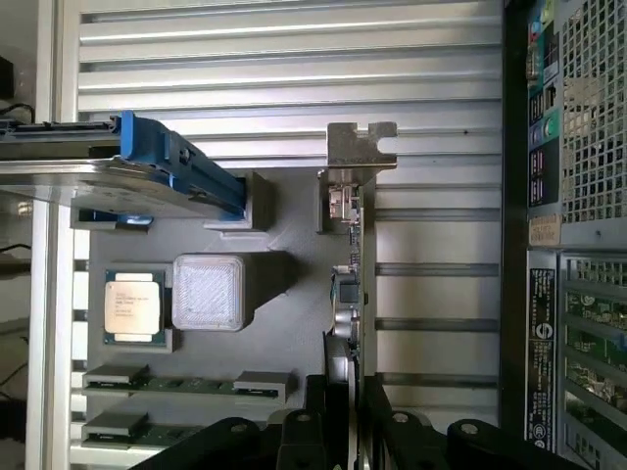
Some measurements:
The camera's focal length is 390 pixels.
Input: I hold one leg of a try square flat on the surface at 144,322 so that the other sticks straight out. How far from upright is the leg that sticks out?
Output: around 5°
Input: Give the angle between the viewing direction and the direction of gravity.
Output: around 7°
